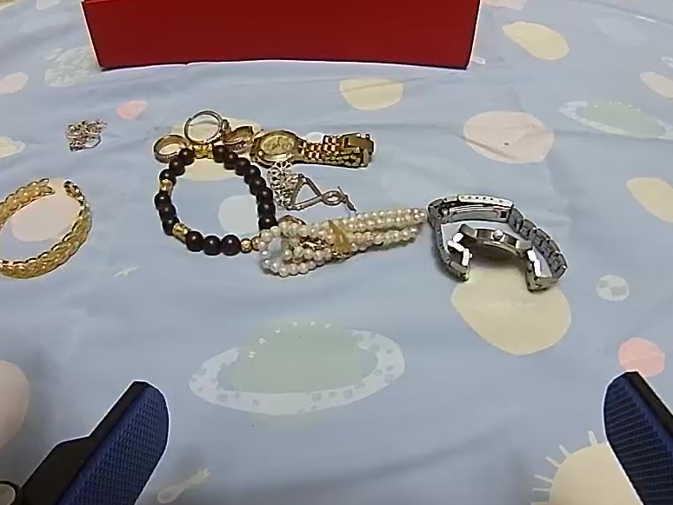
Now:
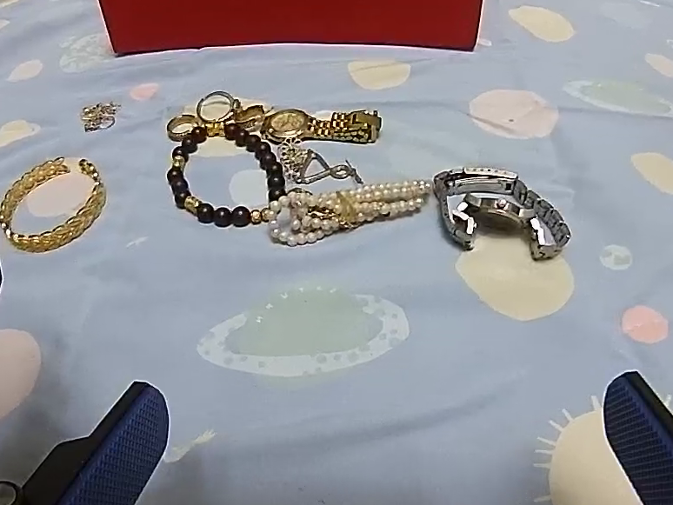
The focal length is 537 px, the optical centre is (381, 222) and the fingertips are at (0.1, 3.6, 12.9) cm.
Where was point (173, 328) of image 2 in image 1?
[165, 361]
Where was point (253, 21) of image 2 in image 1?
[242, 36]
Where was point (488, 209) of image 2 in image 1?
[484, 241]
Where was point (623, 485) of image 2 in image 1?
out of view
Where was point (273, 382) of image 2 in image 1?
[268, 421]
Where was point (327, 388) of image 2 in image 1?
[322, 427]
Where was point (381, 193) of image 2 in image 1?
[374, 222]
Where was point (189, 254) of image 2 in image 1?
[178, 285]
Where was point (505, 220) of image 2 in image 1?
[501, 252]
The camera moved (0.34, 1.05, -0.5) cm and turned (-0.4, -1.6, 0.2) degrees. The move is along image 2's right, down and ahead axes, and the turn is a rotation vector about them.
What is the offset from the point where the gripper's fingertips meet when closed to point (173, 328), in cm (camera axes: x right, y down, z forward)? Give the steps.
Same point in image 1: (165, 361)
Lens distortion: too large to triangulate
Depth: about 18.3 cm
Right of the camera: about -7.6 cm
Down from the camera: about 3.8 cm
From the fingertips = (right, down, depth) - fingertips = (-7.6, 3.8, 18.3) - (0.1, 3.6, 12.9) = (-7.7, 0.2, 5.4) cm
Between the fingers? no
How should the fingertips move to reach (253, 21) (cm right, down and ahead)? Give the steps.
Same point in image 1: (242, 36)
Lens distortion: too large to triangulate
Depth: about 29.6 cm
Right of the camera: about -7.6 cm
Down from the camera: about -12.0 cm
From the fingertips = (right, down, depth) - fingertips = (-7.6, -12.0, 29.6) - (0.1, 3.6, 12.9) = (-7.7, -15.6, 16.7) cm
Between the fingers? no
